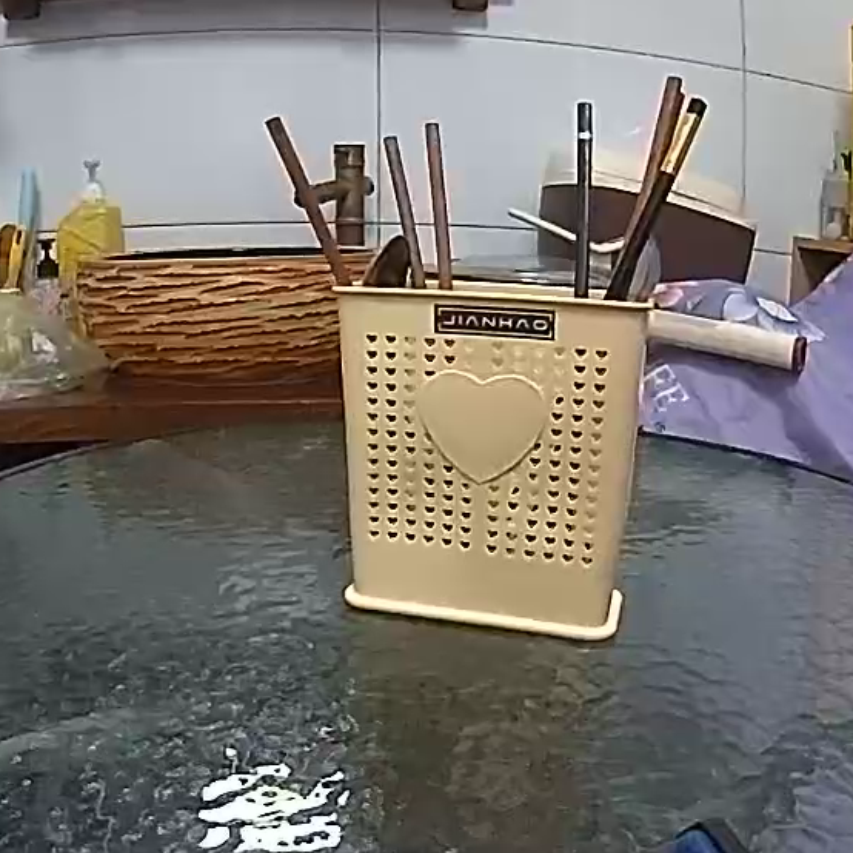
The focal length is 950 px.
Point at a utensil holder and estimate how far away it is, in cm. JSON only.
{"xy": [491, 405], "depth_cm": 40.3}
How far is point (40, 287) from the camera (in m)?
1.229
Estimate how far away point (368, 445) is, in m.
0.434
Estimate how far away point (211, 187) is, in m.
1.318
